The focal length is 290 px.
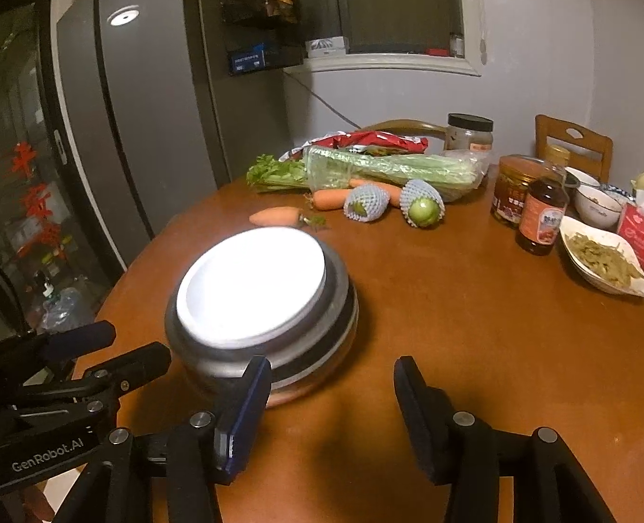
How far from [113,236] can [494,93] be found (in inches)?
80.74

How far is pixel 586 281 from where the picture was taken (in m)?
0.273

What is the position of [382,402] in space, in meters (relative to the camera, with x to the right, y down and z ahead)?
(0.046, 0.108, 0.204)

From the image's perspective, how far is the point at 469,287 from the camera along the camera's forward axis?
0.965 ft

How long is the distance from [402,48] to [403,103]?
283 mm

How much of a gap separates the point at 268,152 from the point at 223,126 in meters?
0.354

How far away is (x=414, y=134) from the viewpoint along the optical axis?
123.0cm

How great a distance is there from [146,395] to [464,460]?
27.3 centimetres

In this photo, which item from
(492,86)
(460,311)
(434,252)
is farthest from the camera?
(492,86)

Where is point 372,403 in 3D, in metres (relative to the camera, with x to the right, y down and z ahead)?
(0.039, 0.109, 0.204)

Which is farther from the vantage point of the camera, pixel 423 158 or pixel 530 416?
pixel 423 158

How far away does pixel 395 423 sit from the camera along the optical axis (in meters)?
0.187

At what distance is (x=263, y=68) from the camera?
861mm

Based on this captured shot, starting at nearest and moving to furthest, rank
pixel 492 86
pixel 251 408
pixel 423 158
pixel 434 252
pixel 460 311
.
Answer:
1. pixel 251 408
2. pixel 460 311
3. pixel 434 252
4. pixel 423 158
5. pixel 492 86

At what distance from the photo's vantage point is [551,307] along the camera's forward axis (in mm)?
252

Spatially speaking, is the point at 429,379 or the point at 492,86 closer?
the point at 429,379

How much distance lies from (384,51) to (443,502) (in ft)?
4.909

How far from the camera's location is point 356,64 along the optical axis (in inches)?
44.35

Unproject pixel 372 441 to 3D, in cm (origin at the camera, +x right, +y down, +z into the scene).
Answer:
(3.6, 12.8, 17.8)

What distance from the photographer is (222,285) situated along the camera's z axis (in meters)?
0.195

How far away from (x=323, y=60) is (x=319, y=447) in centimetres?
145.7

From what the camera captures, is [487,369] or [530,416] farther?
[487,369]

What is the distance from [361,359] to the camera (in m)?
0.239
